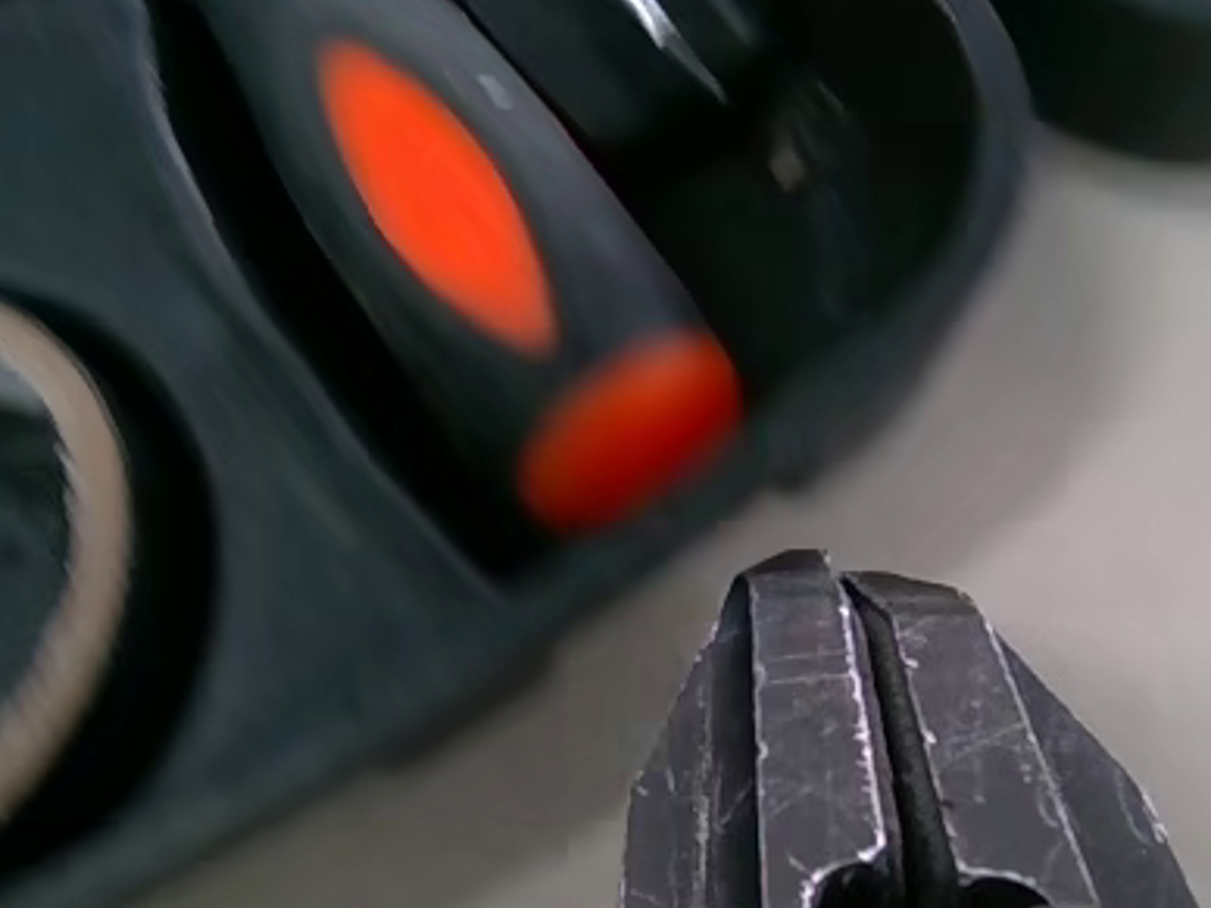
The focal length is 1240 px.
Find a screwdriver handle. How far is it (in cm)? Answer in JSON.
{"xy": [491, 263], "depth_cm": 10.5}
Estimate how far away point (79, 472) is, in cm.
10.0
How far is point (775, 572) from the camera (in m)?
0.101
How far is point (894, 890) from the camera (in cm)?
6.5
